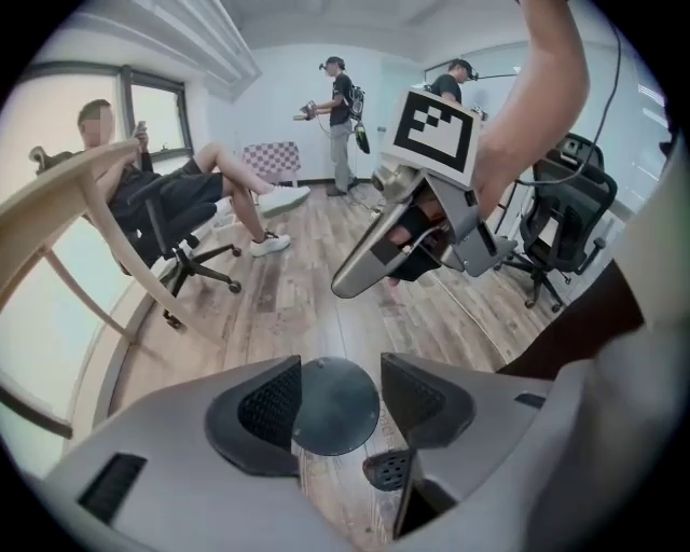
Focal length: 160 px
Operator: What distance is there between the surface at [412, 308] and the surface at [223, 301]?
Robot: Approximately 38.9 inches
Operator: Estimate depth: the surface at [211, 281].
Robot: Approximately 34.2 inches
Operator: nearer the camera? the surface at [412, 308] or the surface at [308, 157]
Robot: The surface at [412, 308]
